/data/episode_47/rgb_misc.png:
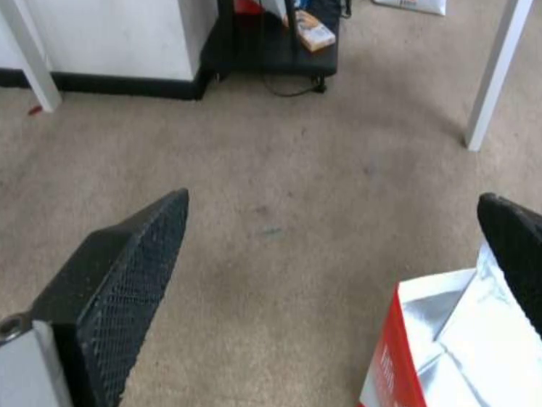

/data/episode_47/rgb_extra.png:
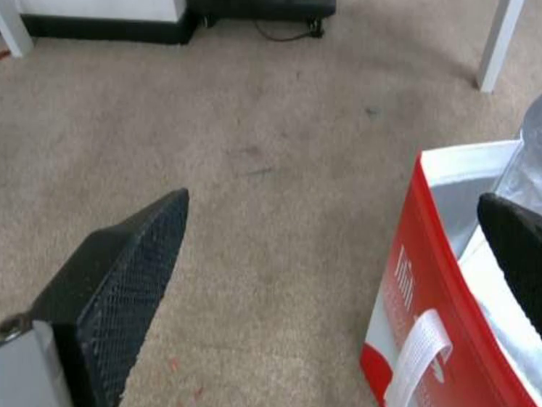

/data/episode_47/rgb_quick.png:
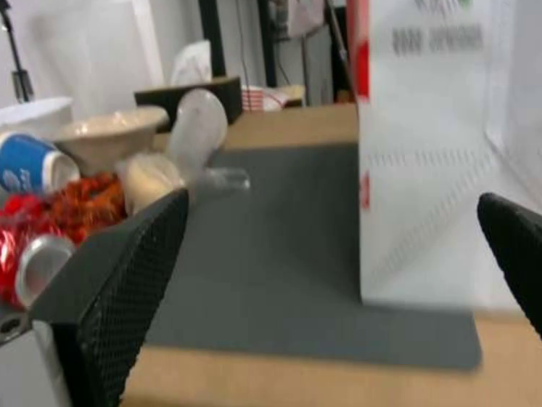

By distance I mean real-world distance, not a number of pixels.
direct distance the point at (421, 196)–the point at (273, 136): 19.0 inches
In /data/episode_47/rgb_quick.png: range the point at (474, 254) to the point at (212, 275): 9.2 inches
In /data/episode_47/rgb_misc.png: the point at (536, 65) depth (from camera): 44.1 inches
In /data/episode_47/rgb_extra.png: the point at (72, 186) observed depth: 28.1 inches
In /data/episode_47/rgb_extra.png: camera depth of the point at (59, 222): 26.1 inches
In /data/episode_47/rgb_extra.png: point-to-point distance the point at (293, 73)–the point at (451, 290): 29.4 inches
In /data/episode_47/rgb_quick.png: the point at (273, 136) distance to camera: 27.2 inches
